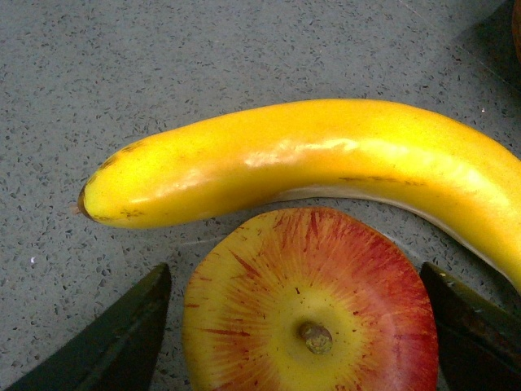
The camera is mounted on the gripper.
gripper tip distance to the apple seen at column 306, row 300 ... 2.5 centimeters
